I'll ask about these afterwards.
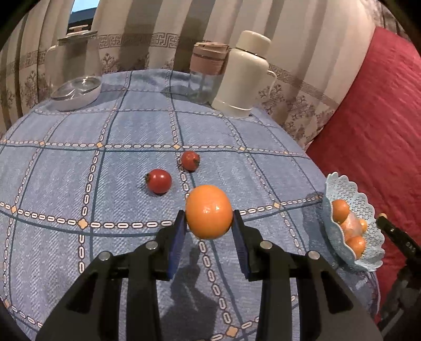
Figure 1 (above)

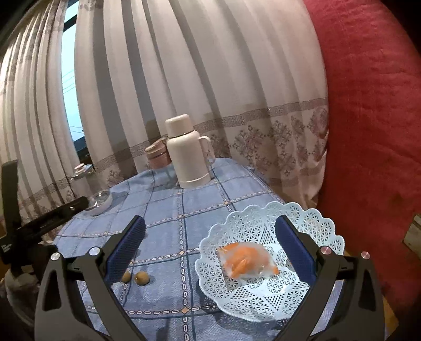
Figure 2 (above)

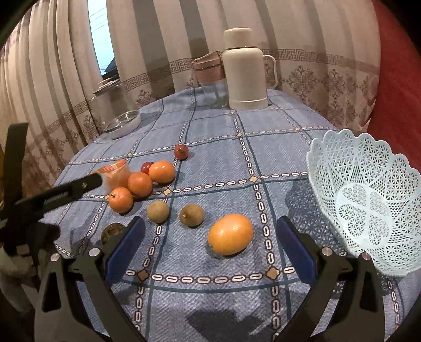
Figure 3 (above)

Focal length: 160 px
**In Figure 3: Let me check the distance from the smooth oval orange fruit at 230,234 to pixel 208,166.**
Around 5.7 inches

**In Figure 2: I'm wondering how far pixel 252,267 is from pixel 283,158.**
Around 28.5 inches

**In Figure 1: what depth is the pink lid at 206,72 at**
Around 13.6 inches

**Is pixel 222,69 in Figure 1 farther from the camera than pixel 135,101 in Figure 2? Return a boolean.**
False

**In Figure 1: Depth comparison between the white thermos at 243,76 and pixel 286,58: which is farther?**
Pixel 286,58

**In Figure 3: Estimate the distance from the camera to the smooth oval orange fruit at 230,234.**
Around 5.1 inches

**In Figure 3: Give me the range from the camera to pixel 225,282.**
Around 4.7 inches

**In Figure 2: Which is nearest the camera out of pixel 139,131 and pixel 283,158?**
Pixel 139,131

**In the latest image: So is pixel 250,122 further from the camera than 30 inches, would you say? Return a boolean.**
False

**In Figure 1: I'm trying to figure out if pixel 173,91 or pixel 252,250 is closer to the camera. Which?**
Pixel 252,250

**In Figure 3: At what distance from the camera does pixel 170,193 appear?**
Around 9.1 inches

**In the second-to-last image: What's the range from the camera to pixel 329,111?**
Around 30.8 inches

